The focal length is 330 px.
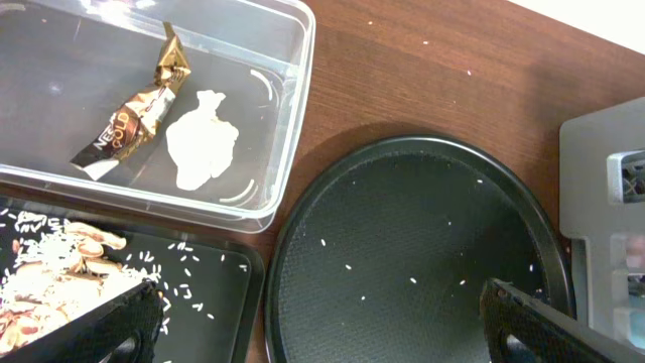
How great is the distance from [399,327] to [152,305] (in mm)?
309

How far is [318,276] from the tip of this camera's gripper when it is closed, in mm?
247

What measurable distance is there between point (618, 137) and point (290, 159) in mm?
402

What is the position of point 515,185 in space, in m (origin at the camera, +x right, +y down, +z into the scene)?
(0.238, 0.003, 0.402)

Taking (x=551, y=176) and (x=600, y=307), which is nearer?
(x=600, y=307)

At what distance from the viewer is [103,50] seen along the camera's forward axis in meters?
0.325

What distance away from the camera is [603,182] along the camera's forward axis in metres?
0.393

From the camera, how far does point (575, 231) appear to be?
408mm

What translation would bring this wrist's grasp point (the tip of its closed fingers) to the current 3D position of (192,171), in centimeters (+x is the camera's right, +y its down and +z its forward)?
(-11.4, -4.3, 19.3)

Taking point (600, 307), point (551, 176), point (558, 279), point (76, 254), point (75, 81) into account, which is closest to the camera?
point (76, 254)

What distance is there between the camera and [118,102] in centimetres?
31.9

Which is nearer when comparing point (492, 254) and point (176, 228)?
point (176, 228)

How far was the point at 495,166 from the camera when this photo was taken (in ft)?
1.301

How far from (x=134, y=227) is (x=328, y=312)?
203 millimetres

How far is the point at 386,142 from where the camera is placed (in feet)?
1.219

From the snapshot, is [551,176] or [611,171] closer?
[611,171]

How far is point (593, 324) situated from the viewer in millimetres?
367

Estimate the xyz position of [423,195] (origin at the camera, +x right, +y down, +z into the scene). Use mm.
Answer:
(118, 15, 384)

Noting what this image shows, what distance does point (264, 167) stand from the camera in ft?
1.124

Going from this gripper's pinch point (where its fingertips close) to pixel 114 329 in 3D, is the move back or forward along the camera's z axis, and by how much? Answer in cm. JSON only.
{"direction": "back", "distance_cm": 2.1}

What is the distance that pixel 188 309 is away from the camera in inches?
11.82

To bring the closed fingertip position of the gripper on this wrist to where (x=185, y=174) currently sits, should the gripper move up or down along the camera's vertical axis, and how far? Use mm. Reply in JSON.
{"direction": "up", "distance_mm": 40}

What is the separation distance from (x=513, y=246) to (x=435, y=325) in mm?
142

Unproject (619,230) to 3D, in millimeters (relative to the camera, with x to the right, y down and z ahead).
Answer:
(334, 54, 365)

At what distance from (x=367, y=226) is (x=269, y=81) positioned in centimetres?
19.3

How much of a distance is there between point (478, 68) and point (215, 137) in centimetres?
36.9

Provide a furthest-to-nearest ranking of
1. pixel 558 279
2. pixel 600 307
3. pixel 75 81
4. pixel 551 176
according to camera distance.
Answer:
pixel 551 176
pixel 558 279
pixel 600 307
pixel 75 81
